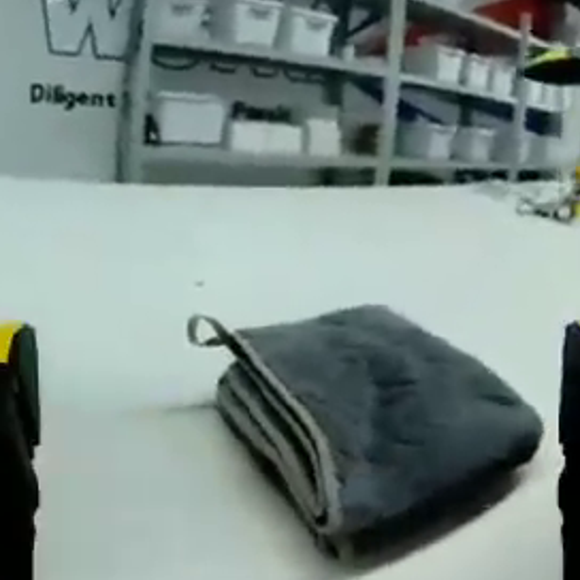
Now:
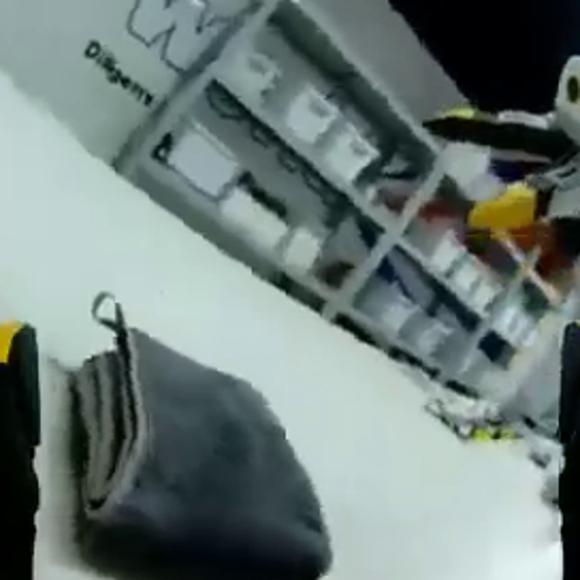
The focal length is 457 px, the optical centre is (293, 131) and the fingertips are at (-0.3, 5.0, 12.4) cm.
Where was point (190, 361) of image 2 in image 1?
[299, 323]
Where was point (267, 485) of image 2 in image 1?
[441, 391]
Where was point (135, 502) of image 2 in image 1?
[351, 497]
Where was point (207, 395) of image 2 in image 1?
[336, 343]
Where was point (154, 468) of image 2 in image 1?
[342, 453]
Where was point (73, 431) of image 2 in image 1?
[253, 459]
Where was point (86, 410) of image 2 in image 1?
[252, 436]
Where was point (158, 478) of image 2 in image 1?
[353, 459]
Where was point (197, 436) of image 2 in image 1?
[354, 390]
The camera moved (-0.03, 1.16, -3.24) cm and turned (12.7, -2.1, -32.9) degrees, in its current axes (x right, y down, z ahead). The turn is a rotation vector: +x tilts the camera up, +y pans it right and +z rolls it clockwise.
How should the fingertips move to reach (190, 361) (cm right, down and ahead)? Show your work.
Match in image 1: (299, 323)
Lens distortion: too large to triangulate
Estimated depth ≈ 33.4 cm
Right of the camera ≈ -8.4 cm
Down from the camera ≈ 18.8 cm
From the fingertips = (right, down, depth) − fingertips = (-8.4, 18.8, 33.4) − (-0.3, 5.0, 12.4) = (-8.1, 13.8, 21.0) cm
Between the fingers? no
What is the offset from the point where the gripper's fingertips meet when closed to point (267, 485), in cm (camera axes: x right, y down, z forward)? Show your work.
Match in image 1: (441, 391)
Lens distortion: too large to triangulate
Estimated depth ≈ 23.4 cm
Right of the camera ≈ -1.7 cm
Down from the camera ≈ 23.3 cm
From the fingertips = (right, down, depth) − fingertips = (-1.7, 23.3, 23.4) − (-0.3, 5.0, 12.4) = (-1.4, 18.3, 11.0) cm
Between the fingers? no
